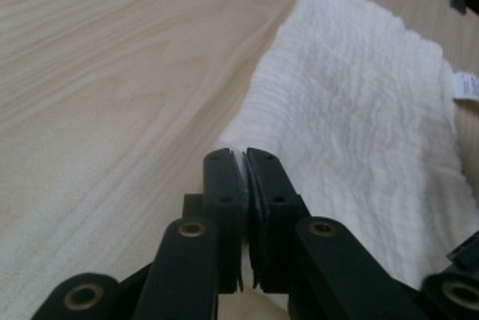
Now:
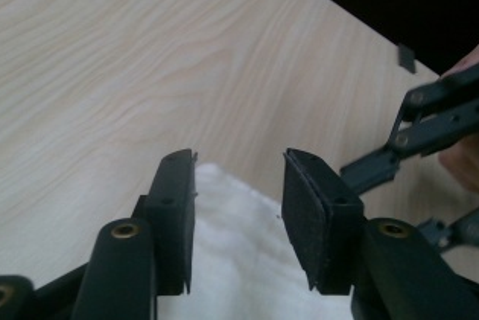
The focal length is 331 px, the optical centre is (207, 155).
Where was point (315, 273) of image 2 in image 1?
on the gripper
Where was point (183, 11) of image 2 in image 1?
out of view
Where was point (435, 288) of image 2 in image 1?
on the gripper
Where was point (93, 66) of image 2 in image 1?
out of view
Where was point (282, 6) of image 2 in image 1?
out of view
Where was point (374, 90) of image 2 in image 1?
[429, 18]
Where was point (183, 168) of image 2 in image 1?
on the gripper
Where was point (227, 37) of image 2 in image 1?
out of view
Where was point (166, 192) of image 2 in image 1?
on the gripper
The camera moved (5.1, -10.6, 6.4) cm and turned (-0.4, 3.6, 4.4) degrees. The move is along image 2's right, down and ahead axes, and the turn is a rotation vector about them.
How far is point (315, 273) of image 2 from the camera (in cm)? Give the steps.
In image 1: it moves with the camera, so can't triangulate
Estimated depth ≈ 7.7 cm
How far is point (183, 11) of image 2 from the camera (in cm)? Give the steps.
In image 1: out of view, so can't triangulate
Estimated depth ≈ 24.9 cm
